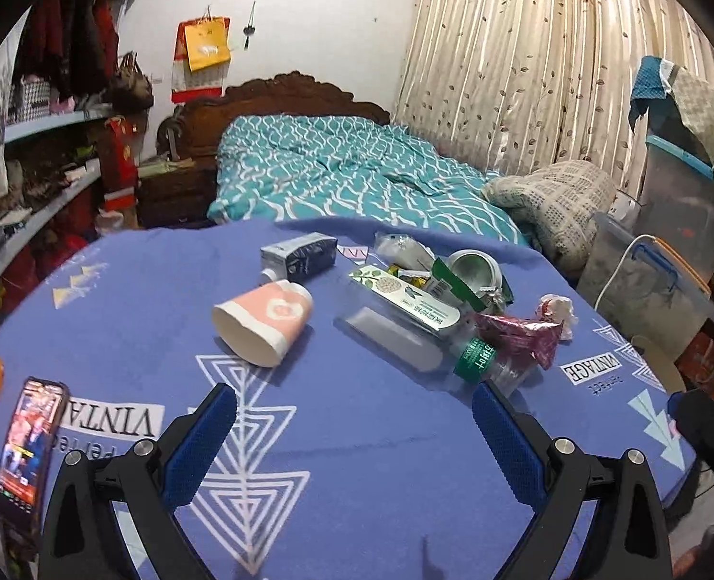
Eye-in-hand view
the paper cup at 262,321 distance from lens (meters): 0.254
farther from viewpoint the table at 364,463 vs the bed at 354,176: bed
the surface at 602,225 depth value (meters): 0.567
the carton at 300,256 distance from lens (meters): 0.375
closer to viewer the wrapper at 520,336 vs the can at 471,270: wrapper
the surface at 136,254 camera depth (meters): 0.411
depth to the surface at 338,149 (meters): 1.607
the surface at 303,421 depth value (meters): 0.219
